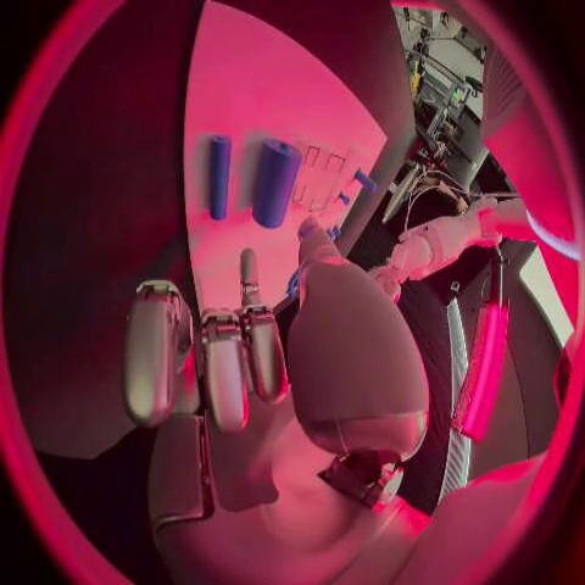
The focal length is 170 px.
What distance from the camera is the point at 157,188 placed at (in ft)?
0.261

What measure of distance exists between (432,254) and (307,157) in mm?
407

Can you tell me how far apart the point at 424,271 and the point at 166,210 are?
1.721ft

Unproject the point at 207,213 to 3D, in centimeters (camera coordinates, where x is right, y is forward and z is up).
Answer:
(-6.6, 12.0, 5.1)

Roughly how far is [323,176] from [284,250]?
116mm

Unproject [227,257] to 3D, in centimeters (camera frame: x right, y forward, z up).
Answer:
(-6.8, 17.3, 3.0)

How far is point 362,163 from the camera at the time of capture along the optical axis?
254 millimetres

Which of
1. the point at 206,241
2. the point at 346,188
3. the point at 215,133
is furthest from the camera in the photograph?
the point at 346,188

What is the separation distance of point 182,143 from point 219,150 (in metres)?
0.027

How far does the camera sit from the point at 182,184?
0.092 m

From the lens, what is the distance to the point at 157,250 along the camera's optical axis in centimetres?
10.5

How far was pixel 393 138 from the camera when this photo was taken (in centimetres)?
28.4

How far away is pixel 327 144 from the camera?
0.535 feet

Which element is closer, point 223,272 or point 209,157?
point 209,157

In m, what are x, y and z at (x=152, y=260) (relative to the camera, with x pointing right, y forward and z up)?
(-0.111, 0.106, 0.021)

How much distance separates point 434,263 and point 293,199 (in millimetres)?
422

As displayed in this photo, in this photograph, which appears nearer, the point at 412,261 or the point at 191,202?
the point at 191,202

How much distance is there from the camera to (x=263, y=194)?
125 millimetres

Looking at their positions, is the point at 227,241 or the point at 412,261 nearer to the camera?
the point at 227,241

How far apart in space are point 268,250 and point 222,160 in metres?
0.144

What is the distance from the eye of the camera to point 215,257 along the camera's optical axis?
0.517ft

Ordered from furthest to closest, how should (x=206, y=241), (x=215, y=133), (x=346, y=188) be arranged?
1. (x=346, y=188)
2. (x=206, y=241)
3. (x=215, y=133)

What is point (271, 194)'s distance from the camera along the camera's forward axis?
0.123 meters
